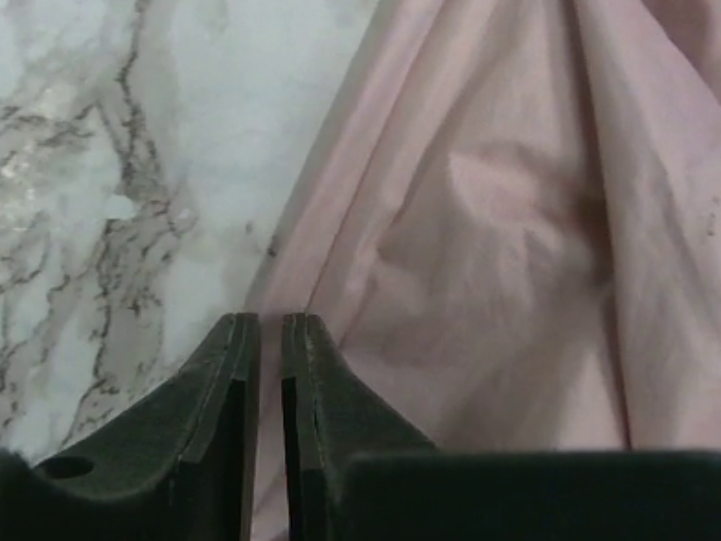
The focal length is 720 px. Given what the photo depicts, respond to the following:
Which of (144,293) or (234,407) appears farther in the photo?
(144,293)

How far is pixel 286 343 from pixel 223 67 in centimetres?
5.9

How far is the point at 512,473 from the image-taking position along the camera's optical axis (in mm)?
34

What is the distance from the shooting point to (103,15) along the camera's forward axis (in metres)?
0.139

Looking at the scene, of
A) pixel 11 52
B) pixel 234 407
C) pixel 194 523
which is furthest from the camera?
pixel 11 52

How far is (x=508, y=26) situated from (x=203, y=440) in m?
0.104

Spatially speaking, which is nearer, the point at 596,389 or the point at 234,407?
the point at 234,407

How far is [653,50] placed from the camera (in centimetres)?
14.2

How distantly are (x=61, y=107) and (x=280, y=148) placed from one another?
4.6 cm

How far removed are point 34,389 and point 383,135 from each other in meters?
0.096

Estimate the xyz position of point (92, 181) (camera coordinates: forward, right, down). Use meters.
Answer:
(0.148, -0.057, -0.019)

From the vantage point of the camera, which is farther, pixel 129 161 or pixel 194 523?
pixel 129 161

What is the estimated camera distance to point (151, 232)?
15.3cm

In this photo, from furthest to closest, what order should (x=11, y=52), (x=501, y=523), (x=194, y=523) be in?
(x=11, y=52) → (x=194, y=523) → (x=501, y=523)

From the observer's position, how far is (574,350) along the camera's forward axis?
14.6cm

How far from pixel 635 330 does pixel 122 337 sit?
106 mm

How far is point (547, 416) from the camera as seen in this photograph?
14.5 centimetres

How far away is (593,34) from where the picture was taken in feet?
0.465

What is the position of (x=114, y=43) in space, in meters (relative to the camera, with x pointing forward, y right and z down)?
(0.141, -0.050, -0.046)

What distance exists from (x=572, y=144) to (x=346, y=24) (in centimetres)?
5.3

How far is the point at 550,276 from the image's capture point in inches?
6.10

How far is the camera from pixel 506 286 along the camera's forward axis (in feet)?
0.514

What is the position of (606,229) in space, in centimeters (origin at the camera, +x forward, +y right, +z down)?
(15.1, 5.0, -0.9)
